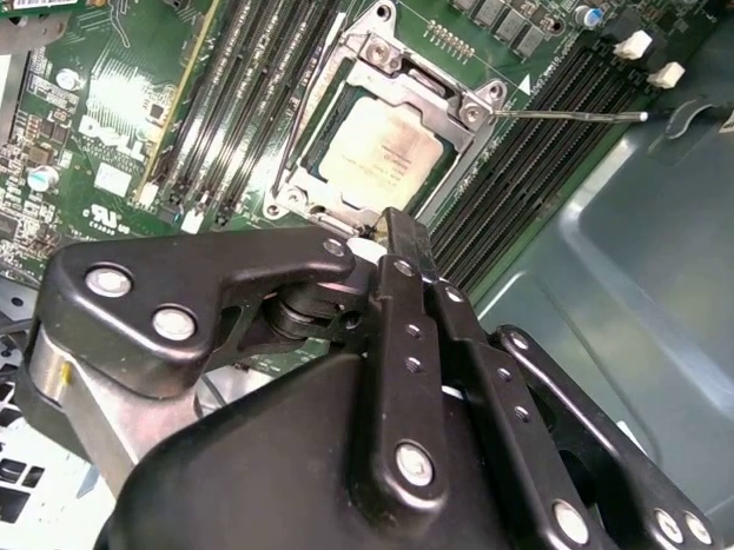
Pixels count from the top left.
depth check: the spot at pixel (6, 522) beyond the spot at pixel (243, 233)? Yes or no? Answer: Yes.
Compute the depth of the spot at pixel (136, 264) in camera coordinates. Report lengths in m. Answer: 0.075 m.
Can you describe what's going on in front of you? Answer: My black robotic hand is reaching over the inside of an opened computer. Its fingertips are close to the processor socket on a green circuit board, with rows of memory slots on both sides. Bare metal casing shows on the right.
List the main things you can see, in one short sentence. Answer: I can see a black robotic hand, a green circuit board, a processor in its socket, dark memory slots, thin metal levers and a metal case.
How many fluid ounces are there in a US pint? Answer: 16 US fluid ounces
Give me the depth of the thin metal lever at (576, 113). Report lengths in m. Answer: 0.198 m.
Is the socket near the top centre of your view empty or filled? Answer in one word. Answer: Filled
